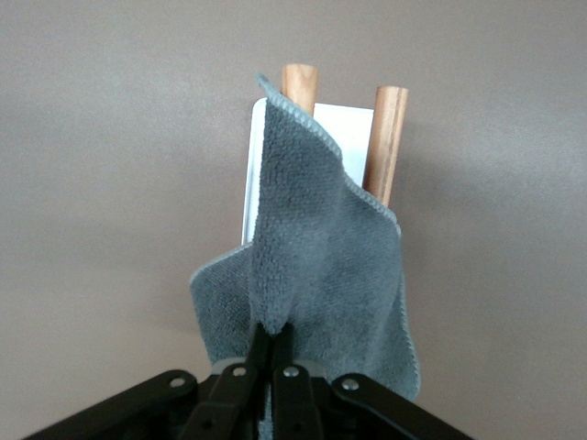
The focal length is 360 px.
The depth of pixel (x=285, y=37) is 26cm.
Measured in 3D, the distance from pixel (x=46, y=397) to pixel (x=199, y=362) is 15cm.
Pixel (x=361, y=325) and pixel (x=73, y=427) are 13cm apart.
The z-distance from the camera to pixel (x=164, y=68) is 26cm.
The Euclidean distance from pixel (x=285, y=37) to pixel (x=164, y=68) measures 9cm.
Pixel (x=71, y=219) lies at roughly 29cm from the camera.
